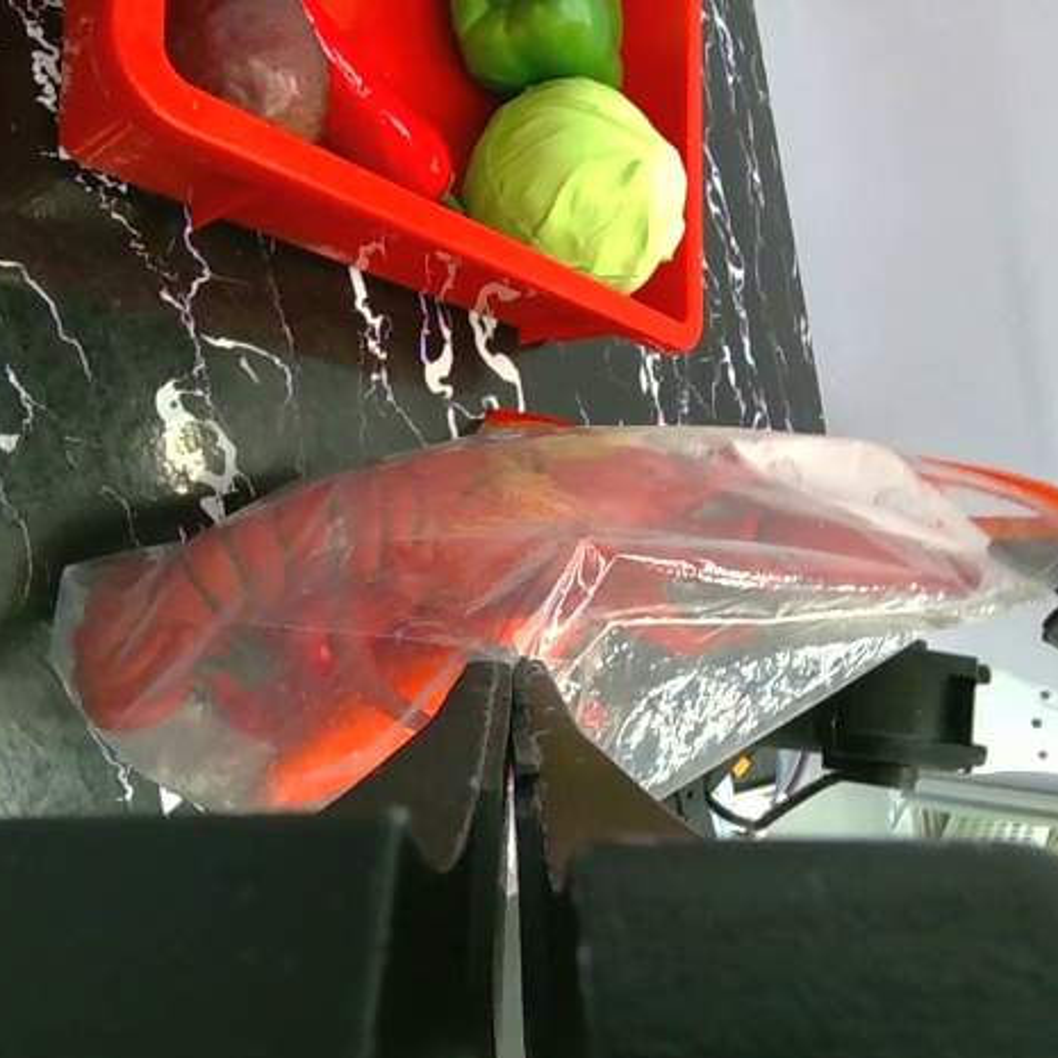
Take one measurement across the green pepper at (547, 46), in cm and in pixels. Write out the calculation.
True size ≈ 7.2 cm
Endpoints: (460, 46), (620, 46)
Size in the image = 620 − 460 = 160 px
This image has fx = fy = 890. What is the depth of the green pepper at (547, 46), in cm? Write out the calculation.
Depth = focal length × true size ÷ size in the image = 890 × 7.2 ÷ 160 = 40.0 cm
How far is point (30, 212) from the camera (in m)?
0.273
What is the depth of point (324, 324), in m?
0.358
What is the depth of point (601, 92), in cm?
37.6
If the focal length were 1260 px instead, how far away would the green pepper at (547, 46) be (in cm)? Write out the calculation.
Depth = focal length × true size ÷ size in the image = 1260 × 7.2 ÷ 160 = 56.7 cm
